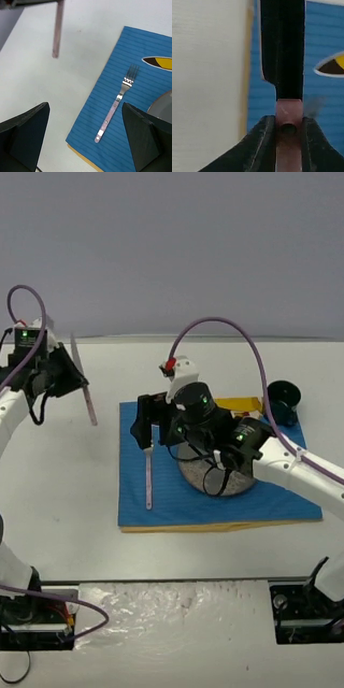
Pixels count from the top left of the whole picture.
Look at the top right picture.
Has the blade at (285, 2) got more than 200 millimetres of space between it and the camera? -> nope
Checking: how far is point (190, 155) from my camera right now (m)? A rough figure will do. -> 0.33
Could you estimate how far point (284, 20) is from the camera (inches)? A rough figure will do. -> 5
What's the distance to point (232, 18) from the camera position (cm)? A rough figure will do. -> 33
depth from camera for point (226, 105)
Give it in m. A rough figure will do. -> 0.34
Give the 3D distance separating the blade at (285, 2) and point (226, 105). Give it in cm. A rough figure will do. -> 23
